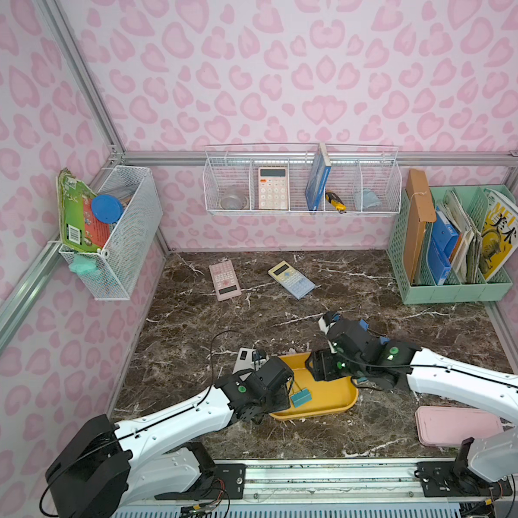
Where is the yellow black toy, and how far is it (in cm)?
(332, 198), 97.6 cm
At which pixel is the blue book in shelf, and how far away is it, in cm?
(317, 181), 89.6 cm
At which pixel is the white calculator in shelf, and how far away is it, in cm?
(272, 182), 95.5 cm
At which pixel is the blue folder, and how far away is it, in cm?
(444, 236), 97.9 cm
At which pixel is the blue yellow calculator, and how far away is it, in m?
(297, 283), 1.110 m
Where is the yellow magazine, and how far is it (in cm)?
(506, 225), 98.8 cm
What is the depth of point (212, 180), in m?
1.005
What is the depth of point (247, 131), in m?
0.935
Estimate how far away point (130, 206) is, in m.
0.799
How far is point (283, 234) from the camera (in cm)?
122.8
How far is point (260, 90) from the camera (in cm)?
85.2
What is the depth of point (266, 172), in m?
0.955
